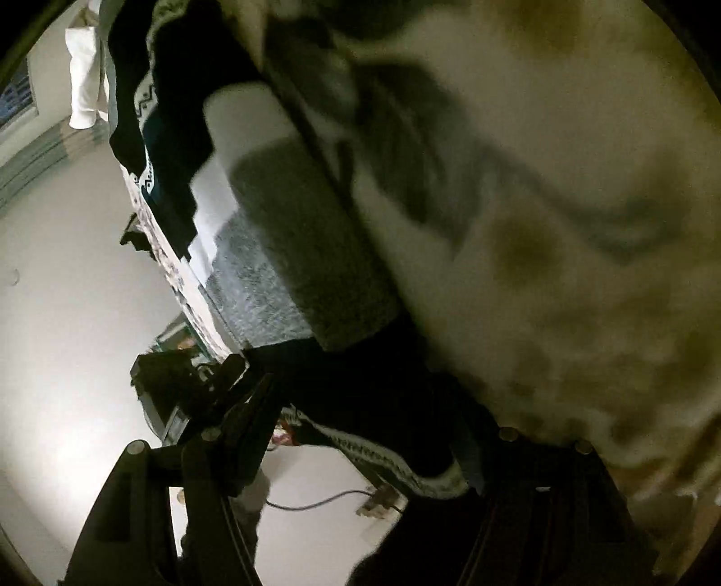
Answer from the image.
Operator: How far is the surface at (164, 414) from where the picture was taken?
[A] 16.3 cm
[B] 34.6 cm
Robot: A
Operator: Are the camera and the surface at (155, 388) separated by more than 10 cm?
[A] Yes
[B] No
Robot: A
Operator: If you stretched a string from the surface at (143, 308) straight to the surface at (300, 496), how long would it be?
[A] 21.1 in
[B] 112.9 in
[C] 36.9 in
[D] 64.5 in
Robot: D
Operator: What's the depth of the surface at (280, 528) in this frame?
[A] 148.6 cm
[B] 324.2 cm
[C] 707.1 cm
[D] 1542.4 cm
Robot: A
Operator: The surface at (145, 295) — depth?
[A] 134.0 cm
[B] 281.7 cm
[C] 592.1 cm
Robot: A
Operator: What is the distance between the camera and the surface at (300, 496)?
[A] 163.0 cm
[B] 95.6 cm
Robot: A
